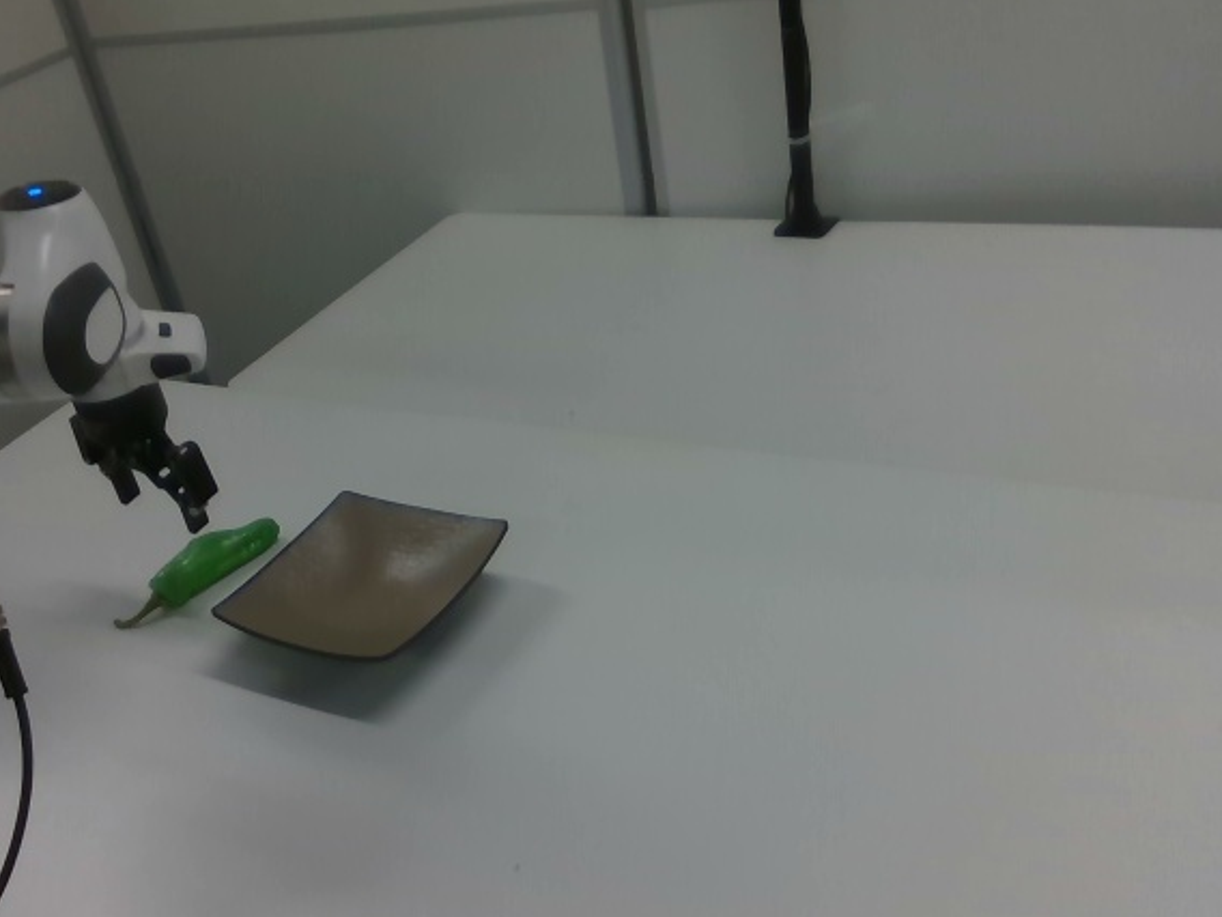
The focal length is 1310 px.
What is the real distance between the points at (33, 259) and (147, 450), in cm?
23.4
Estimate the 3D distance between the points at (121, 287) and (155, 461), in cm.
17.5
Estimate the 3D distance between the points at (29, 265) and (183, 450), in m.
0.232
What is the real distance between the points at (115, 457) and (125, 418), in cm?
7.6
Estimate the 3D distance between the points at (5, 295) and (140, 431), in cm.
20.6
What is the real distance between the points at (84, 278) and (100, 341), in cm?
5.0
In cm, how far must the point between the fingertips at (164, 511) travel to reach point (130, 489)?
4.5
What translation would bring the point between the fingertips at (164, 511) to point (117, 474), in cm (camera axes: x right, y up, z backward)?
-4.4, 3.5, 0.7
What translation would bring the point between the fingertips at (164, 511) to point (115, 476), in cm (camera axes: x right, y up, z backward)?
-4.5, 3.3, 0.9
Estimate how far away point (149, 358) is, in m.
1.116
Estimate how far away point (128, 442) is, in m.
1.162
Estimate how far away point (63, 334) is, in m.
0.983
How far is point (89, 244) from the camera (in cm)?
103.9
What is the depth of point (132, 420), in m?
1.151
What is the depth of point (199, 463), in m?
1.186
